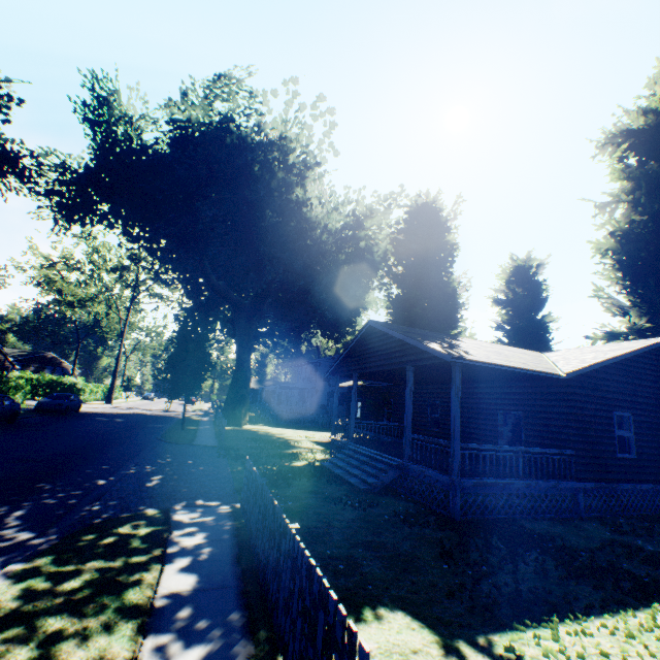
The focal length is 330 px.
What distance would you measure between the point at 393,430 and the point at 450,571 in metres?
16.1

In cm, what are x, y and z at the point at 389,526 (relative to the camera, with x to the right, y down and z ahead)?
(148, 490, 823)

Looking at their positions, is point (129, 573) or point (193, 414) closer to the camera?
point (129, 573)

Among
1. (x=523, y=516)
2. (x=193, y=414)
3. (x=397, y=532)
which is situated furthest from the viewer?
(x=193, y=414)

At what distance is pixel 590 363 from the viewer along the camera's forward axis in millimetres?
11383

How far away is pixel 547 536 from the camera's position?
8594 millimetres

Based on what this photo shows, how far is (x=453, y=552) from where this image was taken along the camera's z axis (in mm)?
7051

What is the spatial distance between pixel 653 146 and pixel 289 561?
93.0 feet

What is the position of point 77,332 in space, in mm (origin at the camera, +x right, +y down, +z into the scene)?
(-42000, 429, 54969)

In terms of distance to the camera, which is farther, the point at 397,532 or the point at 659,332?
the point at 659,332

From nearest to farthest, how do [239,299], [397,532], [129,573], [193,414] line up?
[129,573]
[397,532]
[239,299]
[193,414]

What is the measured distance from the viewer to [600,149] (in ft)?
76.9

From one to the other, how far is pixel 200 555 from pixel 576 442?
12002 mm

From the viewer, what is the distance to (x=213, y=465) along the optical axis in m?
13.1

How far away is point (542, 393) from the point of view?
12.6 metres

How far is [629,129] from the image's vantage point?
68.1 feet

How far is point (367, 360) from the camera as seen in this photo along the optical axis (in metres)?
15.9

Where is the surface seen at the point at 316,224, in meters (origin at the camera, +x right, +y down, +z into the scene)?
(-1.15, -8.75, 27.31)

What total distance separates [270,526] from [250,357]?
29.4m

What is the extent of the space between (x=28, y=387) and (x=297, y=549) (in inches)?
1425

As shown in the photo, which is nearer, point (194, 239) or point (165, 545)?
point (165, 545)

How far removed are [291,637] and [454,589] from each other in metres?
3.45

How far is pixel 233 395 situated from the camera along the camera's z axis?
32.3 m
